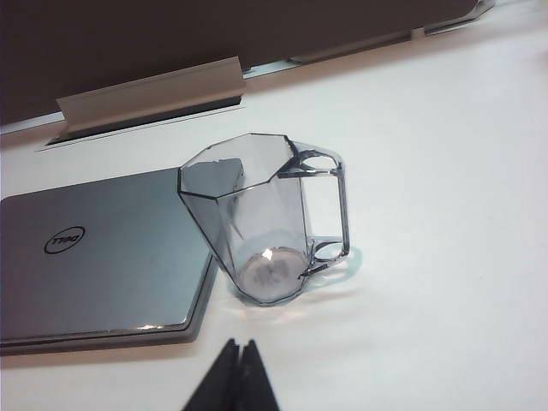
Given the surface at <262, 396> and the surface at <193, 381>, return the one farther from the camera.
the surface at <193, 381>
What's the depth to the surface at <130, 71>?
roughly 74.5 centimetres
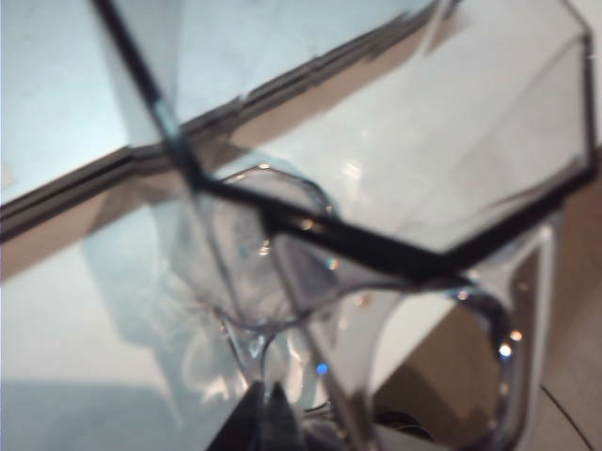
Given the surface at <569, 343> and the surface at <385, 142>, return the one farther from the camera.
the surface at <569, 343>
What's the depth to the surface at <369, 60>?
roughly 20.3 centimetres
